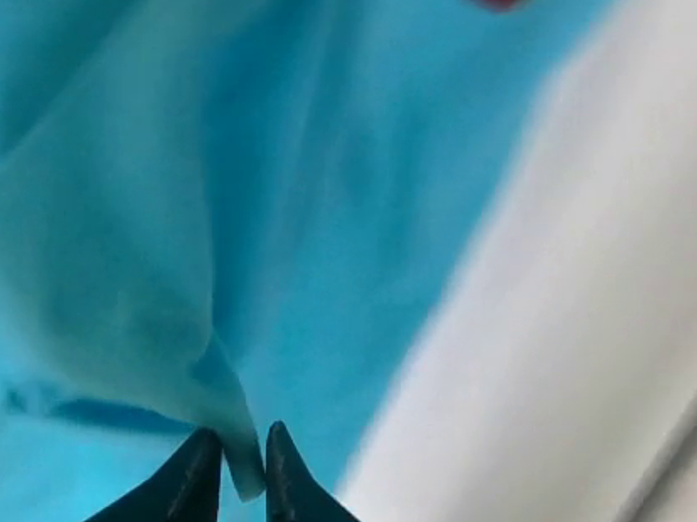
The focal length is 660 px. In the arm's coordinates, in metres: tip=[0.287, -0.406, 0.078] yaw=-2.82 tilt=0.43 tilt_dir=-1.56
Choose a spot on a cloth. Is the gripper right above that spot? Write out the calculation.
Cloth: pixel (256, 135)
Going straight down, the gripper lands at: (238, 418)
Gap right in the picture ≈ 0.010 m
Gap up in the picture ≈ 0.053 m
Picture right, in the arm's axes = (cos(yaw), sin(yaw)) = (cos(-2.82), sin(-2.82)) = (-0.949, -0.316)
Picture up, in the arm's axes = (-sin(yaw), cos(yaw)) = (0.316, -0.949)
Move = gap right × picture right + gap up × picture up = 0.010 × (-0.949, -0.316) + 0.053 × (0.316, -0.949) = (0.007, -0.053) m
Goal = tip + move = (0.287, -0.406) + (0.007, -0.053) = (0.294, -0.459) m
Length of the move = √(0.007² + (-0.053)²) = 0.053 m
Lined up (within 0.02 m)? 0.053 ≥ 0.02, so no
